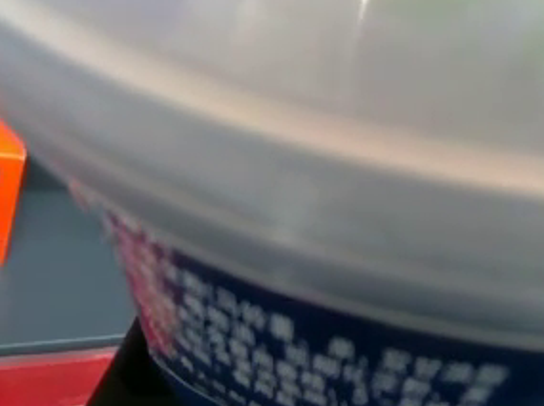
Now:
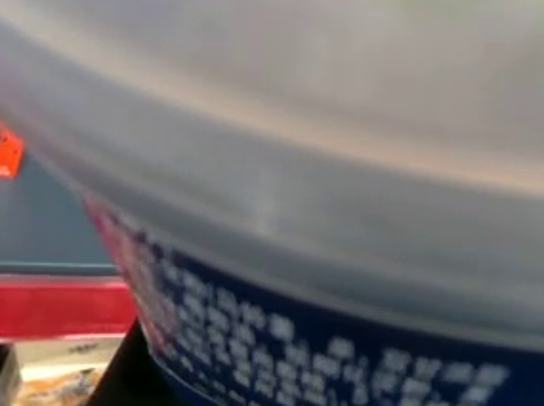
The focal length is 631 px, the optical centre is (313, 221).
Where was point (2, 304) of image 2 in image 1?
[2, 385]
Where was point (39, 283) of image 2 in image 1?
[32, 362]
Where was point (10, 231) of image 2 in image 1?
[1, 316]
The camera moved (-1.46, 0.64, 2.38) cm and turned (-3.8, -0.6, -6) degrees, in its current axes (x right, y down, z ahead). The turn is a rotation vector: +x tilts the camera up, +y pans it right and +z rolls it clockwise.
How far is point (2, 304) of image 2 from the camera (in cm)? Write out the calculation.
Match in image 1: (2, 385)
Lens distortion: small
Without the rotation = (2, 385) rotated by (3.8, 0.6, 6) degrees = (1, 308)
Shift in y = 308 - 304 = 4 px, too small to triangulate
Depth: about 32.3 cm
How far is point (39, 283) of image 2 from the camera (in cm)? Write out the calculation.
Match in image 1: (32, 362)
Lens distortion: small
Without the rotation = (32, 362) rotated by (3.8, 0.6, 6) degrees = (32, 289)
Shift in x = 32 - 39 = -7 px, too small to triangulate
Depth: about 33.7 cm
